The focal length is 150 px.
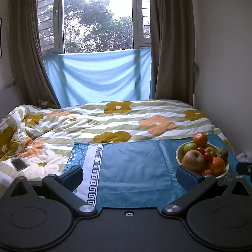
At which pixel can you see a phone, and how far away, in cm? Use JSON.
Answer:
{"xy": [19, 165], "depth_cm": 72.7}

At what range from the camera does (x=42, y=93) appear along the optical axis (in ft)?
5.31

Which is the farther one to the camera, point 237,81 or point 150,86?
point 150,86

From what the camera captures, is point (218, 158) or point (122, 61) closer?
point (218, 158)

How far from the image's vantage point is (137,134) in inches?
39.10

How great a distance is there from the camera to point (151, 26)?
4.330 feet

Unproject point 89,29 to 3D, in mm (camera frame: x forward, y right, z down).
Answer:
(1417, -447, -1159)

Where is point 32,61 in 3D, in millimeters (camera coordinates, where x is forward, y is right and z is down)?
(1340, -1114, -791)

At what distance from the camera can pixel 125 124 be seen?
1128 millimetres

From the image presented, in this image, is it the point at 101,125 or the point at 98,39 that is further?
the point at 98,39

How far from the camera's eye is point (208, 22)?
3.249ft

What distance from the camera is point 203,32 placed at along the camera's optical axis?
112.3 centimetres

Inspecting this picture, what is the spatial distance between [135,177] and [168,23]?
1.59 metres

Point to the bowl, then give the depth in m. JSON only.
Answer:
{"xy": [179, 153], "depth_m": 0.486}

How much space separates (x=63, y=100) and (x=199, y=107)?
170.3 cm

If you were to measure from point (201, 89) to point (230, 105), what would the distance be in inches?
20.12

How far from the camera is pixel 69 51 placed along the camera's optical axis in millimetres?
1508

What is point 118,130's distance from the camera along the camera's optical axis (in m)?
1.04

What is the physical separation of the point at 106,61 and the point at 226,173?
164.7 centimetres
